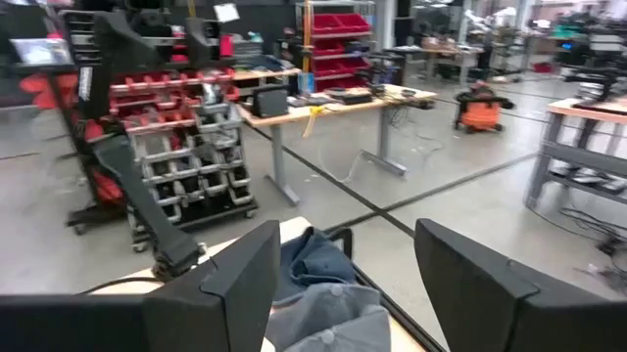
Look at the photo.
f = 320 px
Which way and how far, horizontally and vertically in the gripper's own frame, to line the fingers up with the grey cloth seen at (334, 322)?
right by 0.6 in and down by 11.3 in
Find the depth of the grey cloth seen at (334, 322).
17.2 in
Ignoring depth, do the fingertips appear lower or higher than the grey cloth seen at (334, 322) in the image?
higher
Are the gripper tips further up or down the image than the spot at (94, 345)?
up
